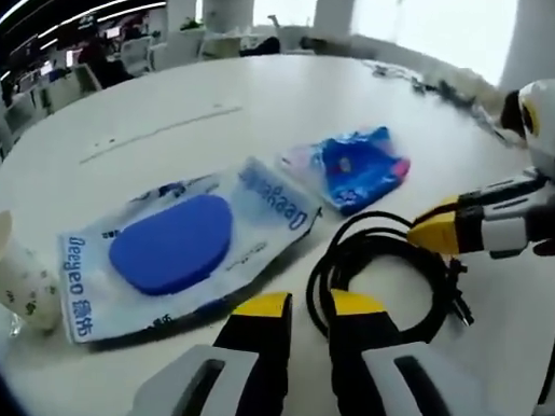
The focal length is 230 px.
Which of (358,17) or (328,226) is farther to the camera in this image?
(358,17)

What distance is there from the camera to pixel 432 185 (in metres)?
0.240

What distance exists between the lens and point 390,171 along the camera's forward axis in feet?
0.772

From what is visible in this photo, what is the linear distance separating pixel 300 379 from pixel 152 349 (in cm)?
9.3

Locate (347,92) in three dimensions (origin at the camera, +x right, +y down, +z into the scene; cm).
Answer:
(16.7, -28.4, 49.0)

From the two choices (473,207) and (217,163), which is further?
(217,163)

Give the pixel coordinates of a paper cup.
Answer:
(13, 273)

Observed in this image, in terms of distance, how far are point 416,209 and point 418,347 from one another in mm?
188

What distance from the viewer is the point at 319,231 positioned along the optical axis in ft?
0.613

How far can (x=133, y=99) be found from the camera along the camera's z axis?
434 millimetres

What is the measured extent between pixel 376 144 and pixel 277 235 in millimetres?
176

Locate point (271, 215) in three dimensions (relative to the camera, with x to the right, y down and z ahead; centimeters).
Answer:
(-0.5, 0.5, 17.8)

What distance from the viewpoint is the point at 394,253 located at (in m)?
0.169

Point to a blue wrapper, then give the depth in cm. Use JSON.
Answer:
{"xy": [360, 164], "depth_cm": 23.9}

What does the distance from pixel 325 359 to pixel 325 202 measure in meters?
0.139

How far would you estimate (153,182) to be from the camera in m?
0.221

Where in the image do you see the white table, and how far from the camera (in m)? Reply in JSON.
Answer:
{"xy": [182, 101], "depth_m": 0.398}

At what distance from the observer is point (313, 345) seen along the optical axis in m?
0.121

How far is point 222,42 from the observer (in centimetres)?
231.1

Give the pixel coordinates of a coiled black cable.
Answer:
(387,264)

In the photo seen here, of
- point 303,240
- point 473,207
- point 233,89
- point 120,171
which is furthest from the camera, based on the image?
point 233,89
